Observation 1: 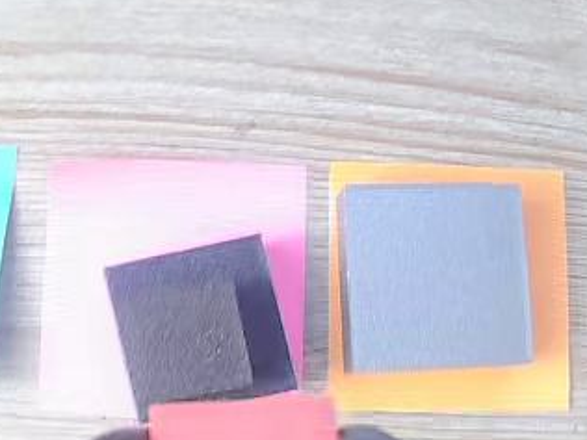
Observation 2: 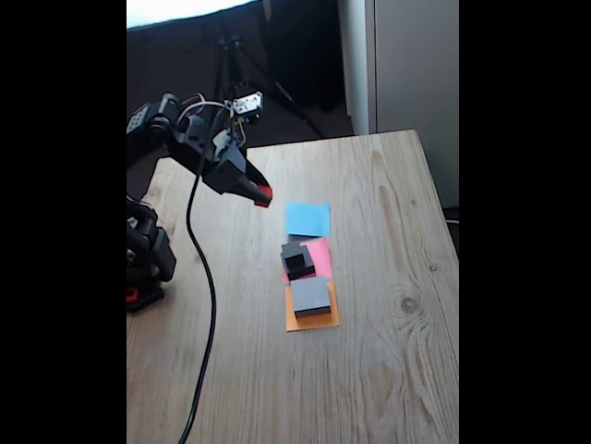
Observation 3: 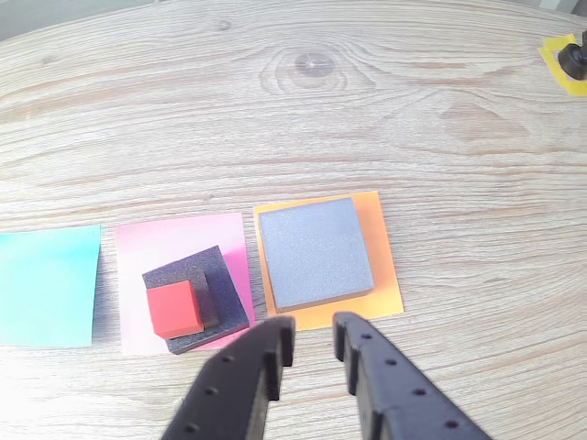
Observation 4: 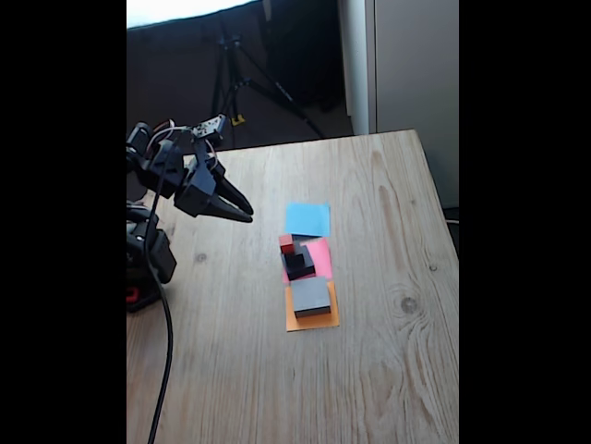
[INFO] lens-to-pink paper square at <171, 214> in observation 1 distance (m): 0.30
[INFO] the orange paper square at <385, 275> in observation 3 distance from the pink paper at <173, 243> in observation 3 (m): 0.23
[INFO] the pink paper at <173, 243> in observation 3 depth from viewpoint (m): 0.34
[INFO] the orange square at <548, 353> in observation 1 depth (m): 0.32
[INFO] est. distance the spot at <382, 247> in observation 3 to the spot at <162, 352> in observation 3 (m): 0.25
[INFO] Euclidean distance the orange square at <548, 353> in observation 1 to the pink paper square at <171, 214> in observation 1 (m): 0.19
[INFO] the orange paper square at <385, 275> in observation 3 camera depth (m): 0.34
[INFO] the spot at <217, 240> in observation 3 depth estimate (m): 0.35
